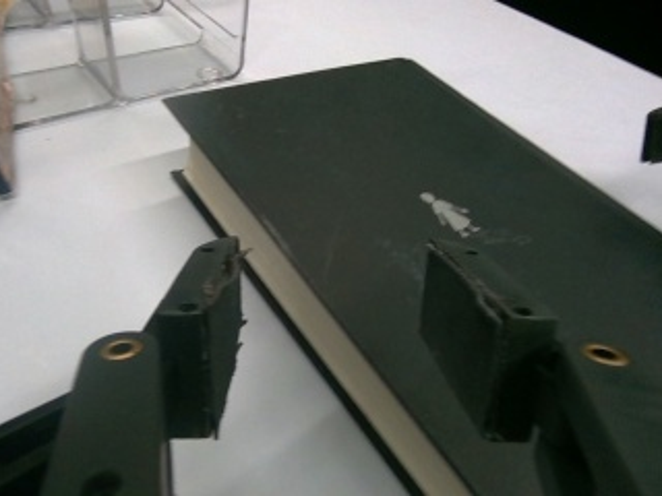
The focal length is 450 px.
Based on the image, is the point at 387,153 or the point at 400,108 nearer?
the point at 387,153

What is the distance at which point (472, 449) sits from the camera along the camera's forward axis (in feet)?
0.315

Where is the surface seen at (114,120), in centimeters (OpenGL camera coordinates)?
(-11.1, 6.6, -22.1)

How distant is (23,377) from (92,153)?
0.112m

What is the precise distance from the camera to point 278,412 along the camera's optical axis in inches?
5.60

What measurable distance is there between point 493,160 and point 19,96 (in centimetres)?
23.3

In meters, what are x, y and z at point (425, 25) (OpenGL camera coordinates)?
(0.080, 0.193, -0.395)

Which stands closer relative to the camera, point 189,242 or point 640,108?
point 189,242

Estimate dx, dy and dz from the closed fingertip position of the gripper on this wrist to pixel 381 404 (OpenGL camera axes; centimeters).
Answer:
(1.5, -4.2, -2.7)

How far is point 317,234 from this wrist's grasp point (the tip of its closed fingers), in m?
0.034

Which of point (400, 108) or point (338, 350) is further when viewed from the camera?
point (400, 108)

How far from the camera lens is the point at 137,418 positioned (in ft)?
0.166

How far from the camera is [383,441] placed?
0.144m

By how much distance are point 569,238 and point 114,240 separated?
0.173m

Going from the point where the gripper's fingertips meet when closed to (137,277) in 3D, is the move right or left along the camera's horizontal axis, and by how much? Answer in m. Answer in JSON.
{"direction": "left", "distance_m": 0.073}

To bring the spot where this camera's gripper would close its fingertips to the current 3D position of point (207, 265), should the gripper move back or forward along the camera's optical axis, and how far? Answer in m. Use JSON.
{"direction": "back", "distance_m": 0.034}

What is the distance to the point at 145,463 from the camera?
4.6cm

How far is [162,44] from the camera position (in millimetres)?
281

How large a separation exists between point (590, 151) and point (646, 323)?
18.4cm

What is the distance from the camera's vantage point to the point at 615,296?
0.515 ft

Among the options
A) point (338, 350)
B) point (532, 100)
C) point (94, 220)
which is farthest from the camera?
point (532, 100)

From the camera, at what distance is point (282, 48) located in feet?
1.027

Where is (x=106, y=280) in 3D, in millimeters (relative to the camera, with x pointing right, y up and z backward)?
(-83, -12, -159)

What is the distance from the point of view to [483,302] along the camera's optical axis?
7.2cm

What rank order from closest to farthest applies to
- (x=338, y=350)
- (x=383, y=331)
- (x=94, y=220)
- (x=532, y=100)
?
(x=383, y=331) < (x=338, y=350) < (x=94, y=220) < (x=532, y=100)

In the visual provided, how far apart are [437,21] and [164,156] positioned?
0.307 metres

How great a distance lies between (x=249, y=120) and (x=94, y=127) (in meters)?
0.093
